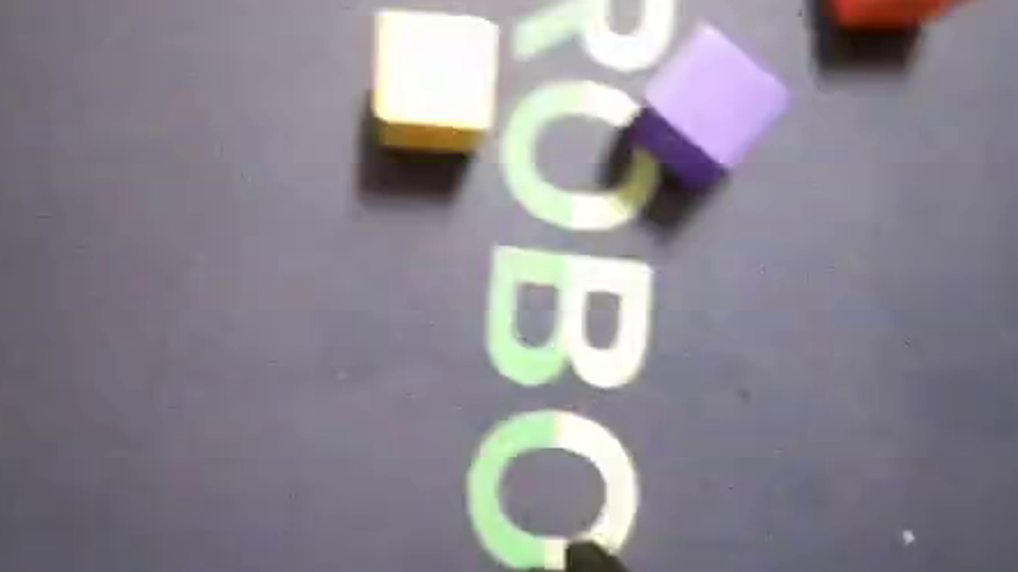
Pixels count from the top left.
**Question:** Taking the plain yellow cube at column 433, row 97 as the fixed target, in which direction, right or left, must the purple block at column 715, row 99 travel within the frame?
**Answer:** left

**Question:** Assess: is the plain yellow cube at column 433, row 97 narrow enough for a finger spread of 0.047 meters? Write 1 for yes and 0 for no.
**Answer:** 1

